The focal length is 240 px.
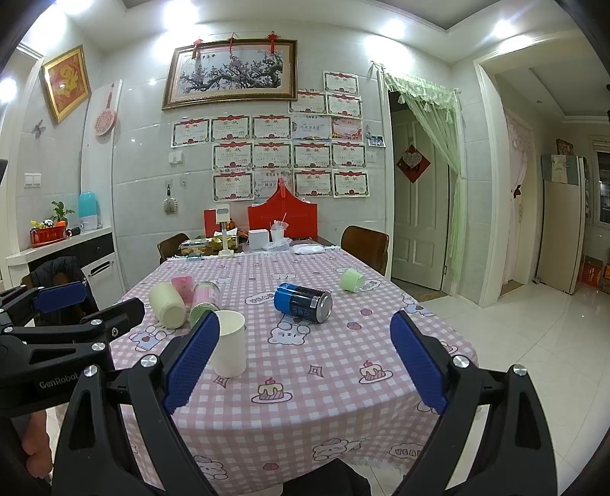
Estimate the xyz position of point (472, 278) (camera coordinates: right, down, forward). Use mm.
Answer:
(1675, 301, 1907)

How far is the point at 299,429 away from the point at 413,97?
2231mm

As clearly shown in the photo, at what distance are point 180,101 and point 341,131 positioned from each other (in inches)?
46.94

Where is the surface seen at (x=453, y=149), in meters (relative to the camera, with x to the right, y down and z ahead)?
(1.390, -0.920, 1.743)

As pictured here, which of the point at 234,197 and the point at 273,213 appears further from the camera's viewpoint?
the point at 234,197

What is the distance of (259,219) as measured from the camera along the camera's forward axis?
136.6 centimetres

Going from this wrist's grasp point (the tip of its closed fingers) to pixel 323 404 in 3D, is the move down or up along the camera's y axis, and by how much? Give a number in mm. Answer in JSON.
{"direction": "down", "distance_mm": 166}

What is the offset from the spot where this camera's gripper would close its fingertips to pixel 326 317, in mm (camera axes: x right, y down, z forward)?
(46, 107, 345)

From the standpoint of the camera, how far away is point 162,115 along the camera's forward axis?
1.254 m

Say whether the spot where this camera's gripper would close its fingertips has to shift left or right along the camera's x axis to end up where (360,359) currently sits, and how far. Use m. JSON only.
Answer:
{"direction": "right", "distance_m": 0.090}

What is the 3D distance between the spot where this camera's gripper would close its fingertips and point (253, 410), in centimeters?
21.6

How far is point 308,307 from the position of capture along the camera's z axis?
1.492 feet

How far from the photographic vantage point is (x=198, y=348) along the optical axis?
0.091 meters

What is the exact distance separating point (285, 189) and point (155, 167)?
3.107 feet

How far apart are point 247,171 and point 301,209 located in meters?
0.467

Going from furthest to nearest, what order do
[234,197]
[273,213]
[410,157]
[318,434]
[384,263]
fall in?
[410,157]
[234,197]
[273,213]
[384,263]
[318,434]

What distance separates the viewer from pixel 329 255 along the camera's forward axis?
1000mm

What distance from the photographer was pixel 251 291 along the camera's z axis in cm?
64.0

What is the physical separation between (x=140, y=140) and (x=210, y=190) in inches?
27.85

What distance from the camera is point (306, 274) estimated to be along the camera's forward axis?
0.782 meters

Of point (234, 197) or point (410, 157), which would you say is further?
point (410, 157)

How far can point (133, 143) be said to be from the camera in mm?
1244

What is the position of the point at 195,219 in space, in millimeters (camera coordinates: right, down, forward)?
(-735, -196, 1469)

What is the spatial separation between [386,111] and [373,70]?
403 mm

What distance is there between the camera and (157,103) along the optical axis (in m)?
1.219

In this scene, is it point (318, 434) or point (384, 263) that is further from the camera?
point (384, 263)

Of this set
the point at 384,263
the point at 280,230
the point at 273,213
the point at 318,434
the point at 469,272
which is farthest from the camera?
the point at 469,272
